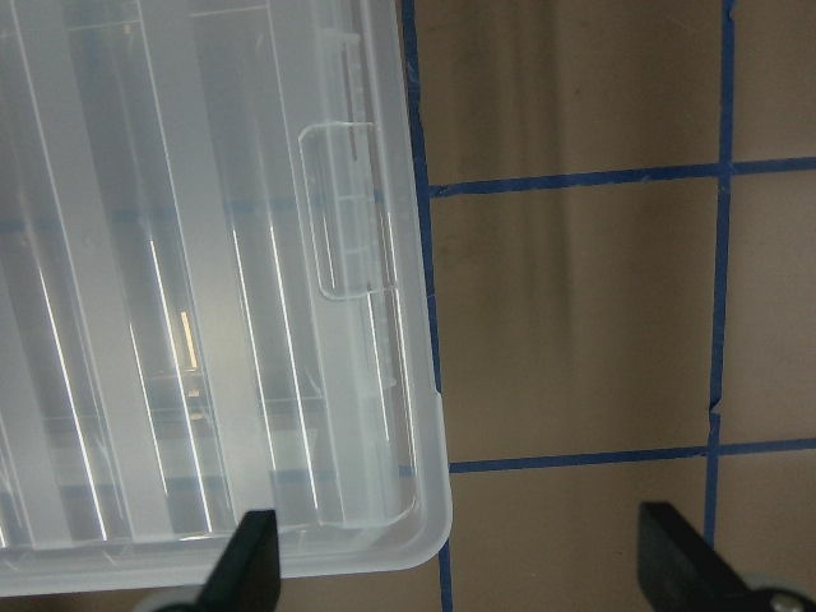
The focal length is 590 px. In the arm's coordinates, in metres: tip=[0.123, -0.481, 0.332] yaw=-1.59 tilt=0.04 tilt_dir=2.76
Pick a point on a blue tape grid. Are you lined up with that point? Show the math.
Blue tape grid: at (727, 168)
Spot straight below the gripper: (431, 317)
Gap right in the picture ≈ 0.234 m
Gap up in the picture ≈ 0.114 m
Picture right, in the arm's axes = (cos(yaw), sin(yaw)) = (cos(-1.59), sin(-1.59)) = (-0.019, -1.000)
Picture up, in the arm's axes = (-sin(yaw), cos(yaw)) = (1.000, -0.019)
Move = gap right × picture right + gap up × picture up = 0.234 × (-0.019, -1.000) + 0.114 × (1.000, -0.019) = (0.110, -0.236) m
Goal = tip + move = (0.123, -0.481) + (0.110, -0.236) = (0.233, -0.717) m
Distance to move = √(0.110² + (-0.236)²) = 0.260 m
Lined up (within 0.02 m)? 0.260 ≥ 0.02, so no
